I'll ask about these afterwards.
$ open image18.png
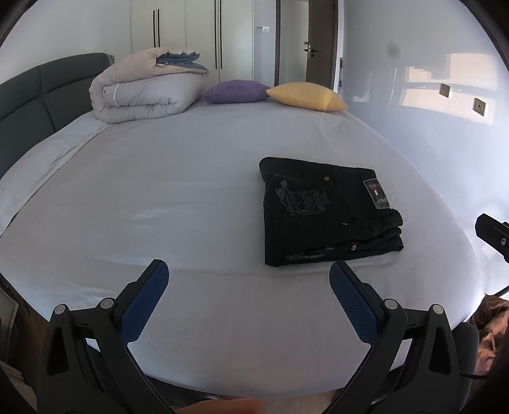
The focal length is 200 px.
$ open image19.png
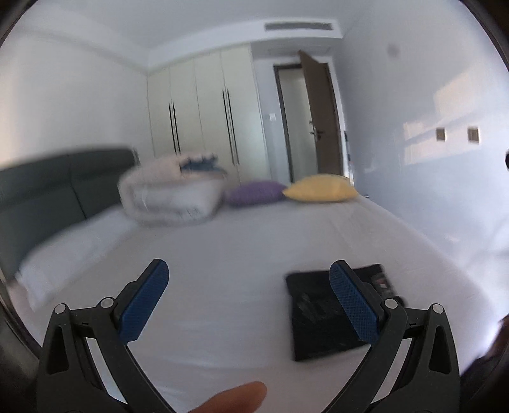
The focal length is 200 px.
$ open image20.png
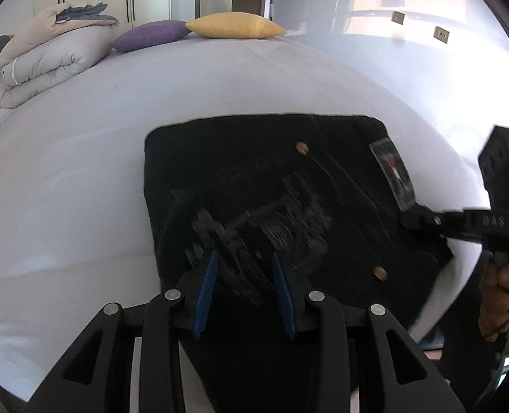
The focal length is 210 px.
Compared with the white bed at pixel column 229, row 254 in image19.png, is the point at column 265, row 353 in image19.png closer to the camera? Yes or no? Yes.
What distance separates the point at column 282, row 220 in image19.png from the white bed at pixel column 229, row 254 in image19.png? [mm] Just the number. 382
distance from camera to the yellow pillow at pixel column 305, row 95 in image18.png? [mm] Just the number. 889
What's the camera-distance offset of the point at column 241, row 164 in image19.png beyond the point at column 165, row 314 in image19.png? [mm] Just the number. 2256
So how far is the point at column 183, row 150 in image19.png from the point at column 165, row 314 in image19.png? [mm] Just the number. 2596
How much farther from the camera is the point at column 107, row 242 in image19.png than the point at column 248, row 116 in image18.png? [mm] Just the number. 141
